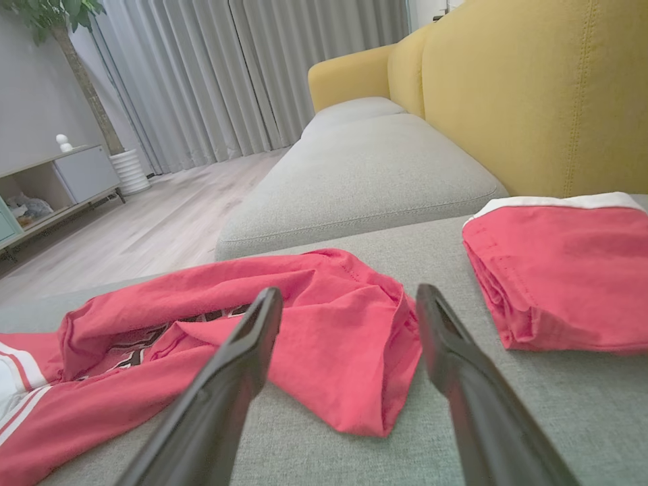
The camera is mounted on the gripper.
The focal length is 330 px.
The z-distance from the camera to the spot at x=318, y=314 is 8.9 inches.
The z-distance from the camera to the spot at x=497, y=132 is 26.7 inches.
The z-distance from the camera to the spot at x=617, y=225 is 9.2 inches.
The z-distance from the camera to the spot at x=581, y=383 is 6.4 inches.
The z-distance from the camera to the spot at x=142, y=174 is 124.1 inches.
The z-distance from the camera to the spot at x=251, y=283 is 10.5 inches.
